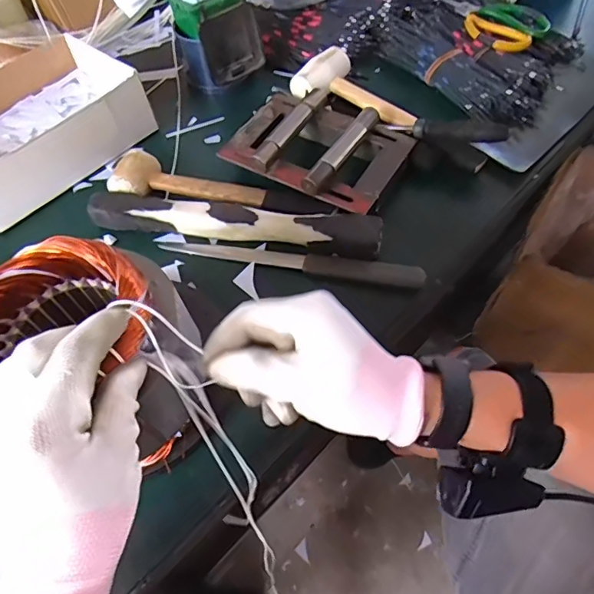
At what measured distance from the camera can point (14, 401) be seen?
0.802 feet

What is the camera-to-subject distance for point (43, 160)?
561 mm

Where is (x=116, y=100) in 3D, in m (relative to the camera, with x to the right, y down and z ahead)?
(-0.216, -0.235, 0.580)

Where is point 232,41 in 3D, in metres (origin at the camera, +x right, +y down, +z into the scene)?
(-0.085, -0.337, 0.639)

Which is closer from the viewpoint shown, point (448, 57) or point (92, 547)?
point (92, 547)

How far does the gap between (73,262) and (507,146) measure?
0.495 metres

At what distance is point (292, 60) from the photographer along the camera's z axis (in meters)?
0.699

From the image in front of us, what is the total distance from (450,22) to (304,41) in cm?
20.4

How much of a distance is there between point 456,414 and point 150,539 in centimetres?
24.9

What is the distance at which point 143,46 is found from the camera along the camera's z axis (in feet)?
2.559

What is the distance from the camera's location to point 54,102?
645 millimetres

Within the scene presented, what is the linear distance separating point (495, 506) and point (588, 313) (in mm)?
616

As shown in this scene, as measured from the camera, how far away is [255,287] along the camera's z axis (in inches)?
19.49

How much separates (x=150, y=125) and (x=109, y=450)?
0.499m

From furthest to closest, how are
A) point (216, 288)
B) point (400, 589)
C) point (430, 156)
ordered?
point (400, 589) > point (430, 156) > point (216, 288)

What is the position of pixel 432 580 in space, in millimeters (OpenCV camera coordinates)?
(281, 589, 1007)

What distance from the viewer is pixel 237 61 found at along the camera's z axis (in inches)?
25.86

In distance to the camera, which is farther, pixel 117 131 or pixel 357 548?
pixel 357 548

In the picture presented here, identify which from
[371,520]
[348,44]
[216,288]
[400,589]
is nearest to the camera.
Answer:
[216,288]

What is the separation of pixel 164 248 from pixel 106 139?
0.173 m

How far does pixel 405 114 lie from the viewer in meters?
0.587

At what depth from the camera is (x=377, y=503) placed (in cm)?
113.4

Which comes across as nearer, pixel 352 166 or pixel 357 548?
pixel 352 166
